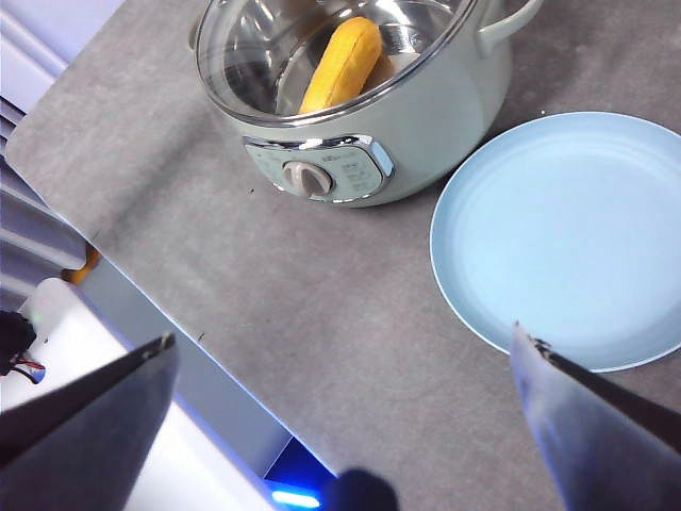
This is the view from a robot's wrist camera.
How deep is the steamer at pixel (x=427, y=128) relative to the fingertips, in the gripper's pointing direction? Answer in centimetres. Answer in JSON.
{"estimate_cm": 24.2}
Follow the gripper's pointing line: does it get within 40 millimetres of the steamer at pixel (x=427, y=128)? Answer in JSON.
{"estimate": false}
